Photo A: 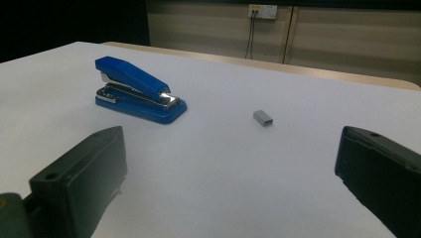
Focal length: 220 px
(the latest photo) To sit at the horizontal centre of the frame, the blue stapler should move right.
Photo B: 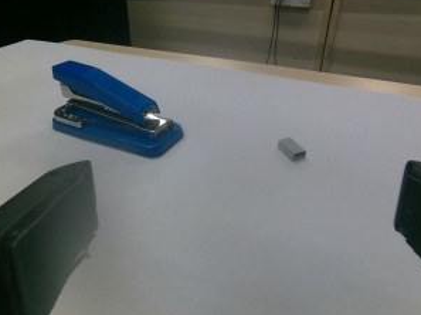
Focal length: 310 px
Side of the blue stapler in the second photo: left.
